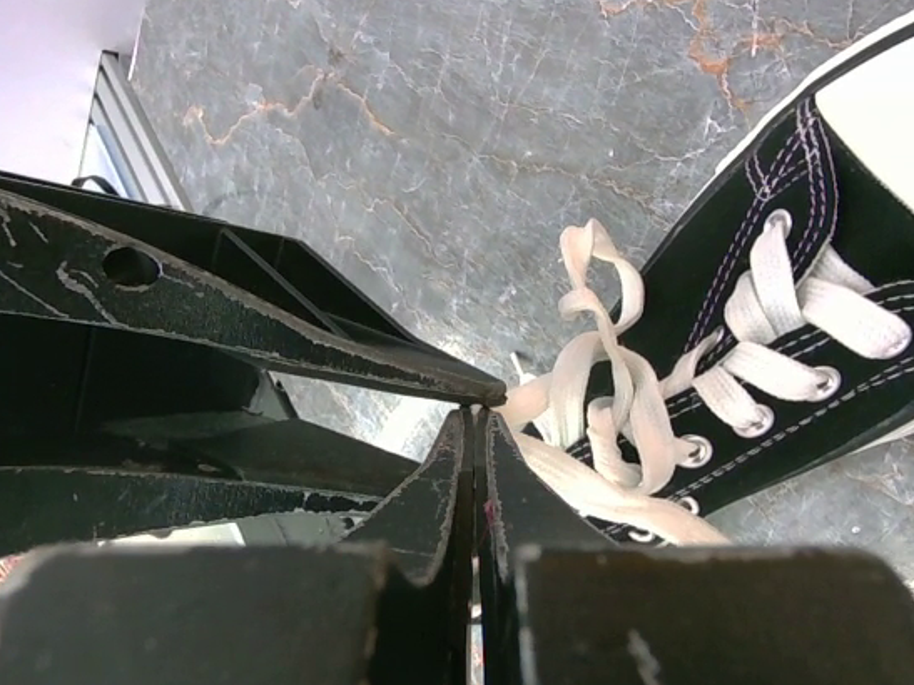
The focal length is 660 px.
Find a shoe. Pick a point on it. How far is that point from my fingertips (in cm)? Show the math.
Where the fingertips would meet: at (478, 425), depth ≈ 14.9 cm
Shoe: at (832, 294), depth ≈ 14.2 cm
Ahead = object depth - fingertip depth = 14.2 - 14.9 = -0.7 cm
Right of the fingertips ≈ 7.8 cm
Down from the fingertips ≈ -2.9 cm
Total distance = sqrt(ahead^2 + right^2 + down^2) = sqrt((-0.7)^2 + 7.8^2 + (-2.9)^2) = 8.4 cm
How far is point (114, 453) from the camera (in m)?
0.134
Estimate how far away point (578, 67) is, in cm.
24.9
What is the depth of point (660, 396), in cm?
15.9
